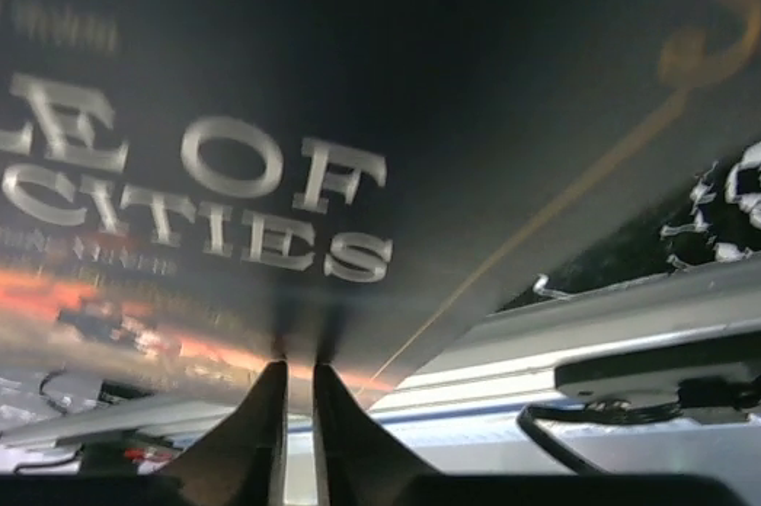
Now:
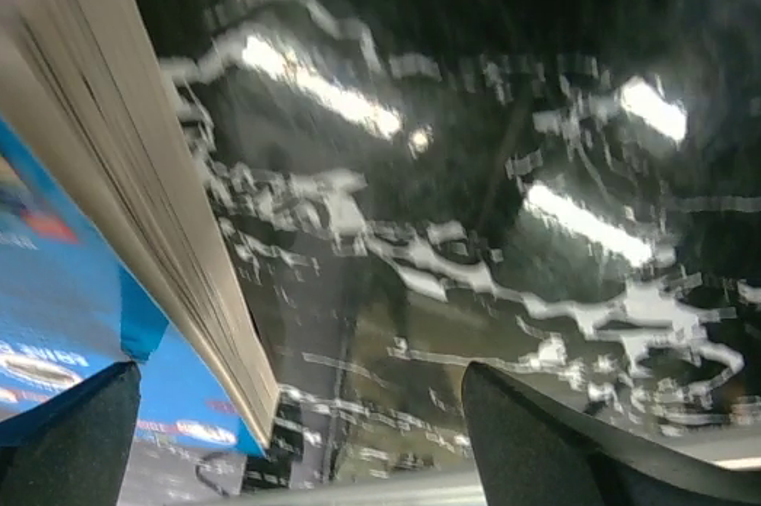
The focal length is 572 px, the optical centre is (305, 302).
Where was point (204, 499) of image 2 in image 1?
[47, 419]
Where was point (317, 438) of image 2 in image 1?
hidden
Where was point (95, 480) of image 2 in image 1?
on the gripper
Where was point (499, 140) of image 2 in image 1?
out of view
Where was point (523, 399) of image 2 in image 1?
on the gripper
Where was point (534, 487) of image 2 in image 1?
on the gripper
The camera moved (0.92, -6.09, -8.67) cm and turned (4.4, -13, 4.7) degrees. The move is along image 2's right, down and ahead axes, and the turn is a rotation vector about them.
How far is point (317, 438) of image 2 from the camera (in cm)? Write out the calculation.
Match in image 1: hidden, so can't triangulate
Estimated depth ≈ 30.6 cm
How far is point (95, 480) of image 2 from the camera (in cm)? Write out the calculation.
Match in image 1: it moves with the camera, so can't triangulate
Estimated depth ≈ 12.0 cm
